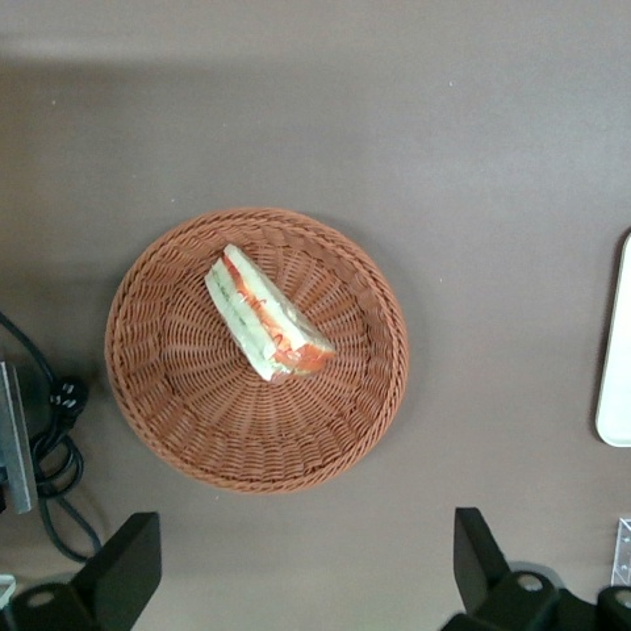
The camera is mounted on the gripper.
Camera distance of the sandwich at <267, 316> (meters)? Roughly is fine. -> around 0.45 meters
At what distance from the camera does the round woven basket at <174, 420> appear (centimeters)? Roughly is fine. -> around 53 centimeters
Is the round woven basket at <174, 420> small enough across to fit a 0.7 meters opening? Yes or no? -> yes
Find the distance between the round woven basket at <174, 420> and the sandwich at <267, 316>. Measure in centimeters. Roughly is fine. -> around 18 centimeters
